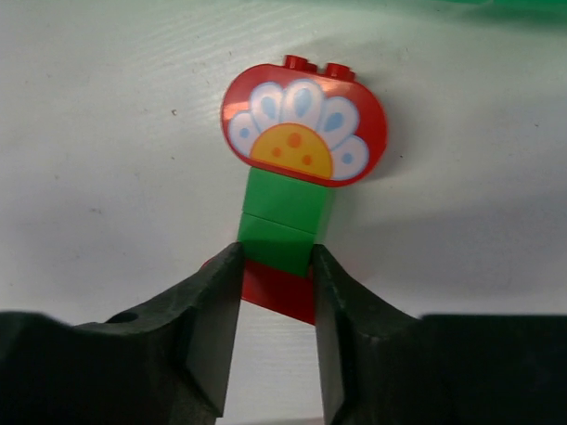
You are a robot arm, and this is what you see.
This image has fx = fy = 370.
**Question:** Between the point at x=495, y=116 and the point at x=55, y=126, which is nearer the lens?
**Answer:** the point at x=495, y=116

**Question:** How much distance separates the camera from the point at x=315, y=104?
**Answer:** 12.3 cm

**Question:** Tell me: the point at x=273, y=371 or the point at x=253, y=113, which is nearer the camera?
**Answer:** the point at x=253, y=113

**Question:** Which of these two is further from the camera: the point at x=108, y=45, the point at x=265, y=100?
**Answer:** the point at x=108, y=45

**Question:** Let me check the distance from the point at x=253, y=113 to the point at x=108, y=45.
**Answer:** 10.1 cm

